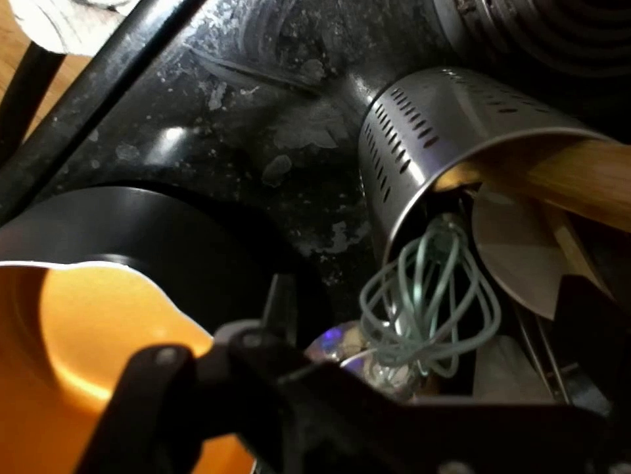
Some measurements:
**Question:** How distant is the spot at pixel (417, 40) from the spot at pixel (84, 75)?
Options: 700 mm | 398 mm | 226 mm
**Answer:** 226 mm

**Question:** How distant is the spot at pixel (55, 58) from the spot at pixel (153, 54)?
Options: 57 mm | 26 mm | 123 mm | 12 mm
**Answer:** 123 mm

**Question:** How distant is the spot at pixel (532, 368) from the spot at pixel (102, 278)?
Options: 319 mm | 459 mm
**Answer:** 319 mm

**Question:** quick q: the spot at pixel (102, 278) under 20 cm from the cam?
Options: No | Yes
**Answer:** No

